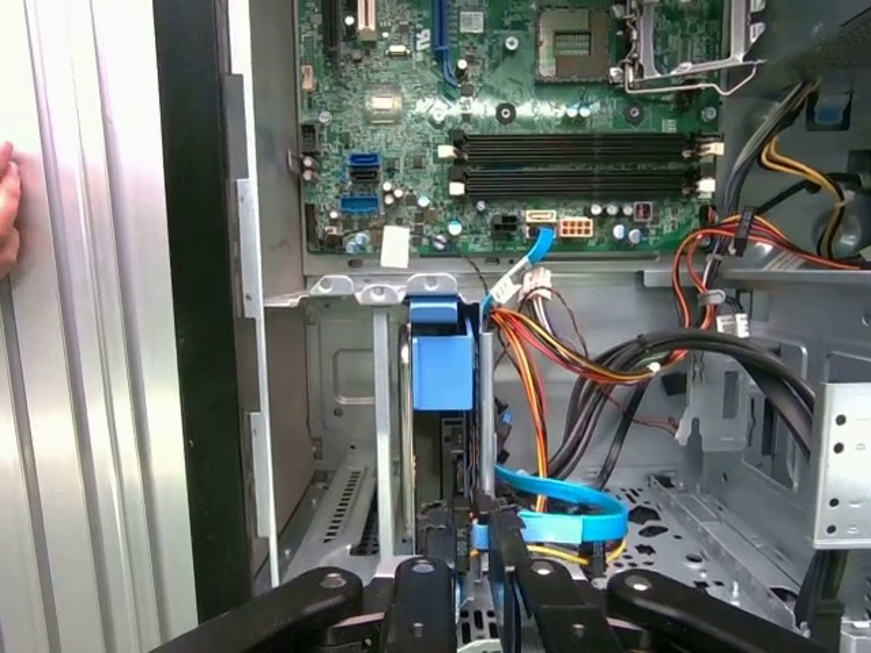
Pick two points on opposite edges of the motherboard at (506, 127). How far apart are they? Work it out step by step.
Actual size ≈ 25.0 cm
Endpoints: (301, 127), (716, 127)
Size in the image = 716 − 301 = 415 px
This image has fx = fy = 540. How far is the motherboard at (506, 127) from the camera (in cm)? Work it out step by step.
Distance from the camera = focal length × actual size ÷ size in the image = 540 × 25.0 ÷ 415 = 32.5 cm
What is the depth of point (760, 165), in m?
0.31
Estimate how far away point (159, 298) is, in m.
0.35
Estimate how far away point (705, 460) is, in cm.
34.6
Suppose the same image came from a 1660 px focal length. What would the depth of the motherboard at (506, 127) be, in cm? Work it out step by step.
Distance from the camera = focal length × actual size ÷ size in the image = 1660 × 25.0 ÷ 415 = 100.0 cm
